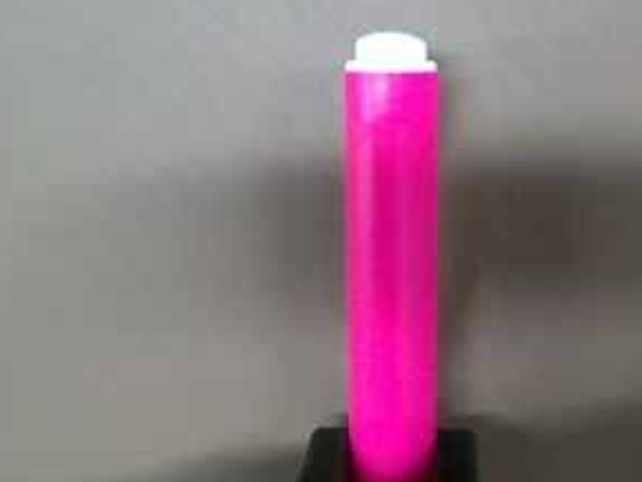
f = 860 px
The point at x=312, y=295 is 0 centimetres above the table.
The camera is 16 centimetres above the table.
